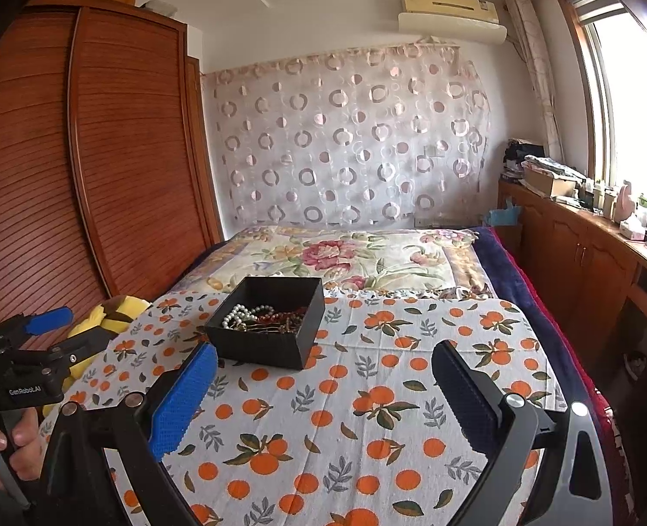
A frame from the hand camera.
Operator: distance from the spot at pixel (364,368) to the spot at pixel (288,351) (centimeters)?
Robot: Approximately 9.1 cm.
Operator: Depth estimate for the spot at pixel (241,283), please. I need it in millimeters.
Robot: About 395 mm.
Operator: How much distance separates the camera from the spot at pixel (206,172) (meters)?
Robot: The depth is 2.111 m.
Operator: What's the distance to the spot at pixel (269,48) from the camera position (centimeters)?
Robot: It's about 168.1 cm away.
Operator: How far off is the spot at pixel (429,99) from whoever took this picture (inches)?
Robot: Approximately 64.8 in.
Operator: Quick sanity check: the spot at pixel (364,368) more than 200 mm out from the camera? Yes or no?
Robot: yes
